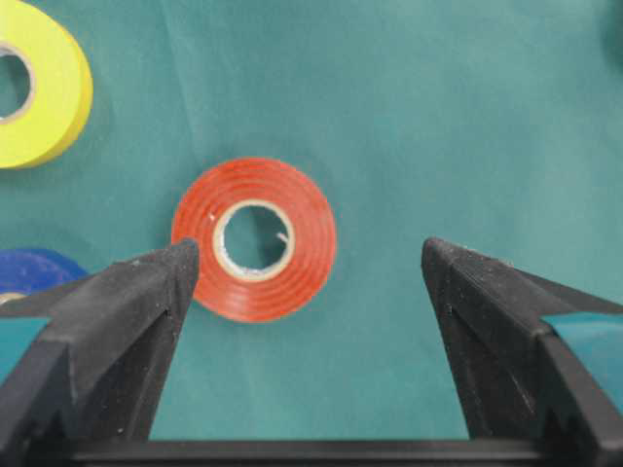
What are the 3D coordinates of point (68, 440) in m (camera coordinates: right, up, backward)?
(-0.037, -0.034, -0.099)

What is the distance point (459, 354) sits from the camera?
0.445 feet

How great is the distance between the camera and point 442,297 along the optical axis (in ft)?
0.473

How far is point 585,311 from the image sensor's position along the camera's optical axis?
103 mm

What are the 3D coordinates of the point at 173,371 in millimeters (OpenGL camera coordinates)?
(-62, -69, -299)

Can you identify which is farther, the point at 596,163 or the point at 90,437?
the point at 596,163

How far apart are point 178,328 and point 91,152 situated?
16.6 centimetres

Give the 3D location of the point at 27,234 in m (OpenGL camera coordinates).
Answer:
(-0.130, -0.003, -0.292)

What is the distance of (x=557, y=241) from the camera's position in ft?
0.989

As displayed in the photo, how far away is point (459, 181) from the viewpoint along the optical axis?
0.298 m

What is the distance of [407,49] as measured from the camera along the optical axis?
29.3 cm

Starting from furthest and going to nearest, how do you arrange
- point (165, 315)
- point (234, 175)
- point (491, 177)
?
point (491, 177), point (234, 175), point (165, 315)

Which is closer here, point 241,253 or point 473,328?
point 473,328

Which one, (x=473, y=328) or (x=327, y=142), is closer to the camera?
(x=473, y=328)

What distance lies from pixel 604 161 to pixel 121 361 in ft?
0.840

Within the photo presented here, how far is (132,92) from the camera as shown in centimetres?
29.0

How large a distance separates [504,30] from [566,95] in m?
0.043

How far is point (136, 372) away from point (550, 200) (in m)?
0.232

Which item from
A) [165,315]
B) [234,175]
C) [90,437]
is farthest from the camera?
[234,175]

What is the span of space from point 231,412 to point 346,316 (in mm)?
73

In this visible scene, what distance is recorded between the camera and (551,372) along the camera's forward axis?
89mm

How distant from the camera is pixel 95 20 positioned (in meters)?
0.287

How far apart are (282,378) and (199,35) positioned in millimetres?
168
